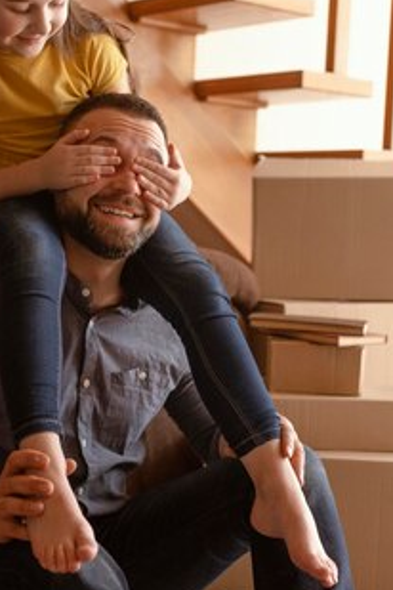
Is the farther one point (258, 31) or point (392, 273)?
point (258, 31)

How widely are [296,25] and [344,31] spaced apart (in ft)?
4.42

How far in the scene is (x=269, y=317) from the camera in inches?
86.0

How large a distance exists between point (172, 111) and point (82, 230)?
124 cm

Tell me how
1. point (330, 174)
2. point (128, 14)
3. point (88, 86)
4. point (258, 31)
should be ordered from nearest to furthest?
1. point (88, 86)
2. point (330, 174)
3. point (128, 14)
4. point (258, 31)

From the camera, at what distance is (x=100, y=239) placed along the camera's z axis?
1.58 m

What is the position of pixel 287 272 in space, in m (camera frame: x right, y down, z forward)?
(0.18, -0.05, 2.29)

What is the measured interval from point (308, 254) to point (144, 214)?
0.75m

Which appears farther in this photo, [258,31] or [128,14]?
[258,31]

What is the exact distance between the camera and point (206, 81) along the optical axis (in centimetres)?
281

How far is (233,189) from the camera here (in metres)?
2.88

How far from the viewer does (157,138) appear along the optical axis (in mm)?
1635

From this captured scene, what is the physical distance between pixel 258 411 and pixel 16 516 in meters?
0.36

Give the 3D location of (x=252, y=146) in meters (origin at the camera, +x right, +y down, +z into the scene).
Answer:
(0.14, -0.38, 2.93)

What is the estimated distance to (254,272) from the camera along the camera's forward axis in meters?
2.31

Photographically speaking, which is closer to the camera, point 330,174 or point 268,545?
point 268,545

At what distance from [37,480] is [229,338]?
0.38m

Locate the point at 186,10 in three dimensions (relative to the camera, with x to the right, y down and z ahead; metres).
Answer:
(-0.02, -0.65, 2.62)

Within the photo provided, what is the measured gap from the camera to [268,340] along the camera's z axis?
219 centimetres

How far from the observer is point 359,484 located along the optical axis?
2.02 m

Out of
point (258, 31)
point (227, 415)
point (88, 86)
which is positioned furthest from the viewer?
point (258, 31)

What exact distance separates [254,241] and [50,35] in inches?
28.5

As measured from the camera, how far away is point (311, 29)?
4259 mm
